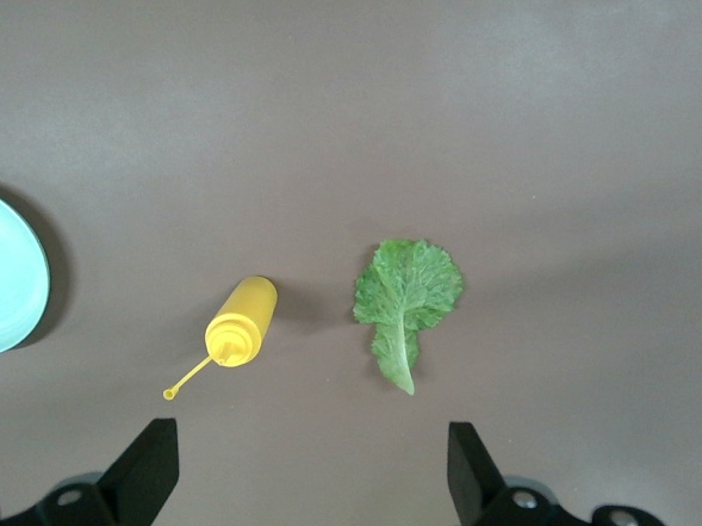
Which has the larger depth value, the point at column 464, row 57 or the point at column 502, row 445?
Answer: The point at column 502, row 445
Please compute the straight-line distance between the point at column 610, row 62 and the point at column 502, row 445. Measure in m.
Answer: ~0.458 m
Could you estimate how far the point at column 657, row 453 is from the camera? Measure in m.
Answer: ~0.588 m
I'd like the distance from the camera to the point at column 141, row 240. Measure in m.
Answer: ~0.509 m
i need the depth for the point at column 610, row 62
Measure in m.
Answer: ~0.483 m
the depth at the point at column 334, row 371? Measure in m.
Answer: ~0.551 m
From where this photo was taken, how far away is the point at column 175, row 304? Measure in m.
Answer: ~0.527 m
